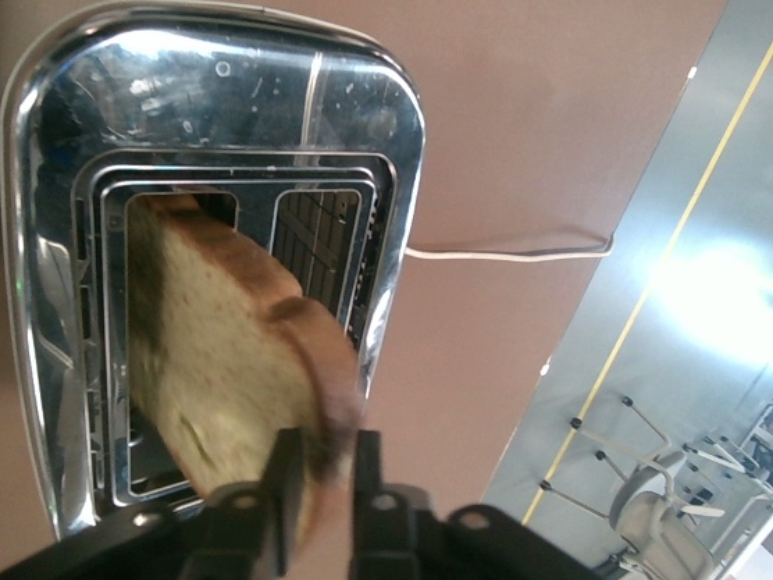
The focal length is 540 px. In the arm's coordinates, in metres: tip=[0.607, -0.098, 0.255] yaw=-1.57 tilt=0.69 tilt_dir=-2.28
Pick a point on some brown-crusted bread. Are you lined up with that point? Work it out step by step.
Brown-crusted bread: at (232, 355)
Going straight down, the gripper lands at: (141, 187)
Error right in the picture ≈ -0.016 m (measured in the arm's xy plane; from this camera angle, the point appears right of the landing spot)
Error up in the picture ≈ 0.024 m (measured in the arm's xy plane; from this camera angle, the point appears below the landing spot)
Picture right, in the arm's axes = (cos(yaw), sin(yaw)) = (cos(-1.57), sin(-1.57)) = (0.001, -1.000)
Picture up, in the arm's axes = (-sin(yaw), cos(yaw)) = (1.000, 0.001)
Move = error right × picture right + error up × picture up = -0.016 × (0.001, -1.000) + 0.024 × (1.000, 0.001) = (0.024, 0.016) m
Target = tip + move = (0.607, -0.098) + (0.024, 0.016) = (0.631, -0.082) m
Length of the move = √(0.024² + 0.016²) = 0.029 m
Lined up (within 0.02 m)? 0.029 ≥ 0.02, so no
